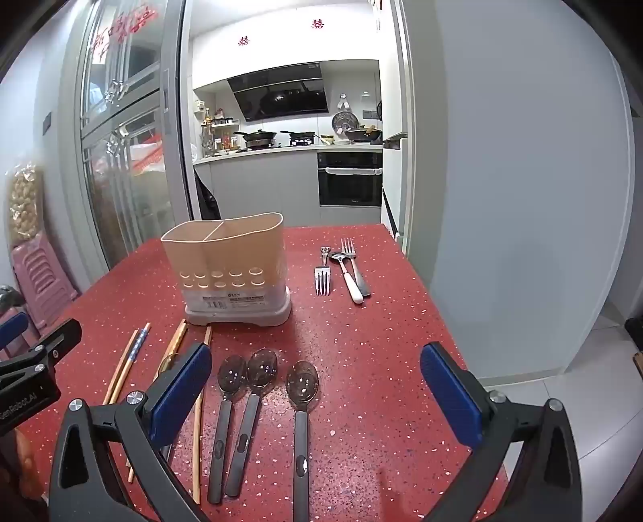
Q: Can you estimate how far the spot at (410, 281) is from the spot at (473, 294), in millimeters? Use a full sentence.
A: The real-world distance between the spot at (473, 294) and the spot at (410, 281) is approximately 293 millimeters.
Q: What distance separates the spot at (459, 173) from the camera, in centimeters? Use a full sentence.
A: The spot at (459, 173) lies at roughly 41.9 centimeters from the camera.
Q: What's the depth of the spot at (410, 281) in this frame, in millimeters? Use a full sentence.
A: Seen from the camera, the spot at (410, 281) lies at a depth of 392 millimeters.
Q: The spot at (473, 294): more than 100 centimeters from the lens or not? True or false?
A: false
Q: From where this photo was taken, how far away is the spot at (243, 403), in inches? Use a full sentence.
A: Along the camera's viewing axis, the spot at (243, 403) is 8.4 inches out.
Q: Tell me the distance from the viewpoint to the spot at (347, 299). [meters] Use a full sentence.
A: From the lens, the spot at (347, 299) is about 0.363 meters away.
